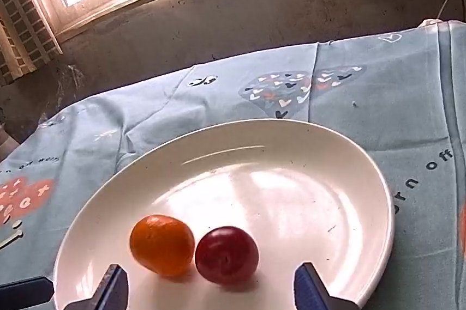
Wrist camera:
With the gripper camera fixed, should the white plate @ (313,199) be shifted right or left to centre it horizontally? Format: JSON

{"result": "left"}

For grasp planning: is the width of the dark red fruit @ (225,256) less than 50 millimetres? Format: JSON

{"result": true}

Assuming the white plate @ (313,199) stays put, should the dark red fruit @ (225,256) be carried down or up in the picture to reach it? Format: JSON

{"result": "up"}

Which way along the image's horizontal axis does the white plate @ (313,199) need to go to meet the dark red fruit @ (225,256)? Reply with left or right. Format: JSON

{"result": "left"}

